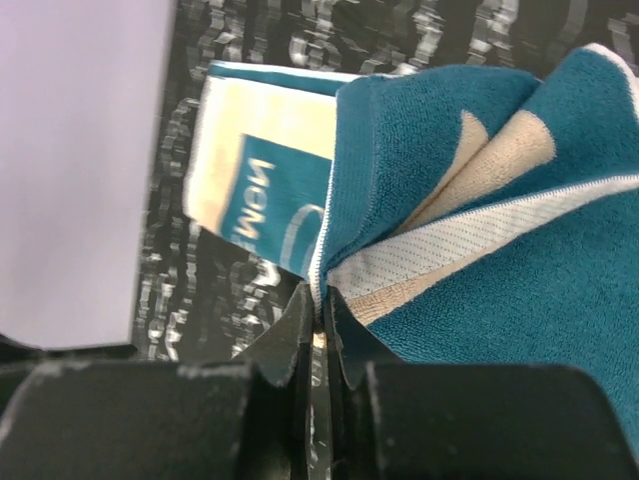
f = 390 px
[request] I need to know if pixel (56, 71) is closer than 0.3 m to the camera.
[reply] nope
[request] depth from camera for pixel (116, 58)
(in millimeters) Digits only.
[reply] 477
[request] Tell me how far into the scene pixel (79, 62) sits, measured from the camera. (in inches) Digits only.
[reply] 17.7
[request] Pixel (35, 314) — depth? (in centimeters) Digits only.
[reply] 51.0
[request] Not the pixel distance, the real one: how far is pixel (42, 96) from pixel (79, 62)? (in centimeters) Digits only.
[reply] 5.7
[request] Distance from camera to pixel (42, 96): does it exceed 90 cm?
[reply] nope
